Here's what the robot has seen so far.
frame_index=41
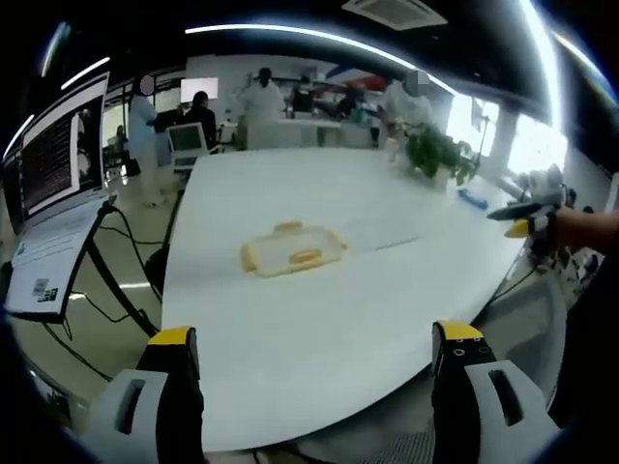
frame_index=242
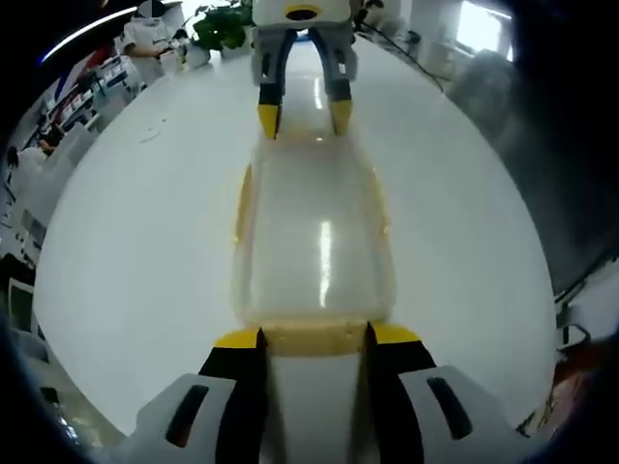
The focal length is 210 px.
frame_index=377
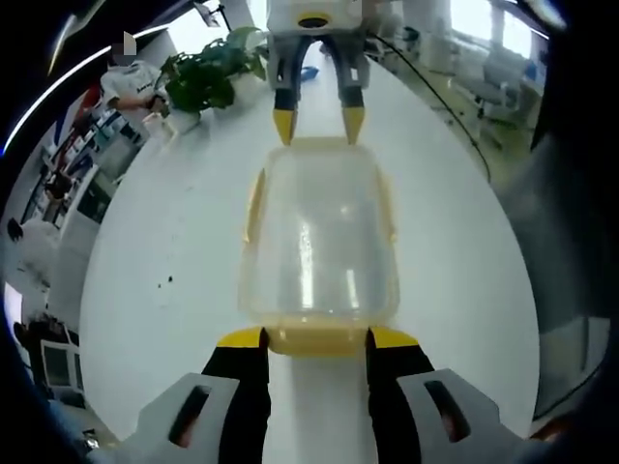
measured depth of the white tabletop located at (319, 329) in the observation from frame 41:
0.27 meters
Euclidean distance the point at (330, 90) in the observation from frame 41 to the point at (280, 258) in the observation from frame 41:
4.46 meters
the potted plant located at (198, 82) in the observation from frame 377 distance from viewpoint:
0.37 meters
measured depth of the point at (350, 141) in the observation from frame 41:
2.73 meters
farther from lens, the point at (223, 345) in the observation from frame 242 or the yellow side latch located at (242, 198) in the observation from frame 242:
The yellow side latch located at (242, 198) in the observation from frame 242
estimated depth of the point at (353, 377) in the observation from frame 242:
0.11 meters
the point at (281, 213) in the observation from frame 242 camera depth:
0.16 meters
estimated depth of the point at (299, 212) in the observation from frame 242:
0.16 meters
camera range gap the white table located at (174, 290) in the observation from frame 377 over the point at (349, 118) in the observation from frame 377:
0.10 meters
